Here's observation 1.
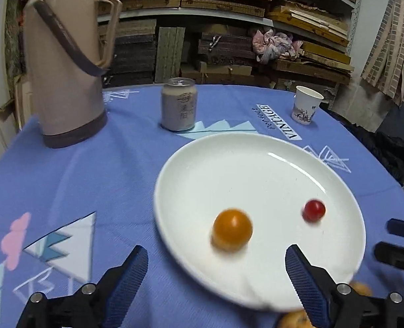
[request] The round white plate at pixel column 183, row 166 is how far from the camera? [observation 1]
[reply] 25.4 centimetres.
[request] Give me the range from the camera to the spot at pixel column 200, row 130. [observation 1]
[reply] 38.5 centimetres.
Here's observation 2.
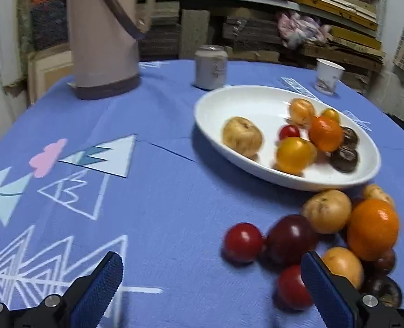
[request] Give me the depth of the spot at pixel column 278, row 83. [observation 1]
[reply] 129.6 centimetres.
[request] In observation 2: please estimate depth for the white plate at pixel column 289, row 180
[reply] 19.0 centimetres.
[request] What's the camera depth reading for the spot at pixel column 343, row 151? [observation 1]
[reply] 38.5 centimetres.
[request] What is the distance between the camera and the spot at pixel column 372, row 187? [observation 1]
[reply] 29.3 centimetres.
